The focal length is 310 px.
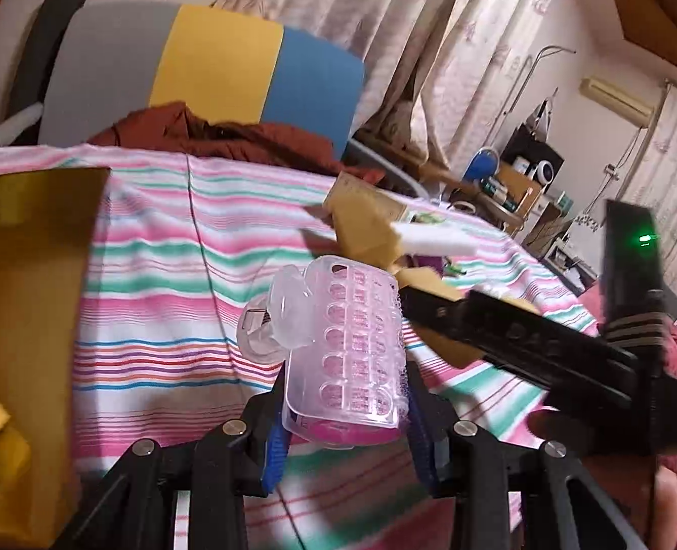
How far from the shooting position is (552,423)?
0.112 m

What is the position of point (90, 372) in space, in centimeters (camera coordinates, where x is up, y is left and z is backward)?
(-5.2, 13.8, -12.6)

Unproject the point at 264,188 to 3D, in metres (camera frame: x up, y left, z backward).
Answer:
(0.120, 0.103, -0.411)

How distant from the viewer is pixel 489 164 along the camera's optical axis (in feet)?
6.581

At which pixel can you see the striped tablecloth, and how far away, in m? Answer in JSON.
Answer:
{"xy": [164, 287], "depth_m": 0.196}

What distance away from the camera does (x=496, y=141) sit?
6.704 feet

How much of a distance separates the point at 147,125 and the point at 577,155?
342.8 centimetres

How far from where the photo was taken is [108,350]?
0.466 feet

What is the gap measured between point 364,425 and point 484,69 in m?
1.946

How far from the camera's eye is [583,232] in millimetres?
2295

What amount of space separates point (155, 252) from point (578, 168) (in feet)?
11.325

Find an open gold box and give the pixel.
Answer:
(17,287)

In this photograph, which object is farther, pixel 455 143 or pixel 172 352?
pixel 455 143

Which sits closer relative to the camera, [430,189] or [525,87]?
[430,189]

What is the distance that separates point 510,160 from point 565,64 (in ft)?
3.890

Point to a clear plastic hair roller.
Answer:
(348, 347)

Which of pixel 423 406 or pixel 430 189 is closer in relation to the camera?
pixel 423 406

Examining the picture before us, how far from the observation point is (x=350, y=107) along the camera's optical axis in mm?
1098

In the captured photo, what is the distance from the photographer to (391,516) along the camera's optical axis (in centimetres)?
12.7

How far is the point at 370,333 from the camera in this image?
4.26 inches
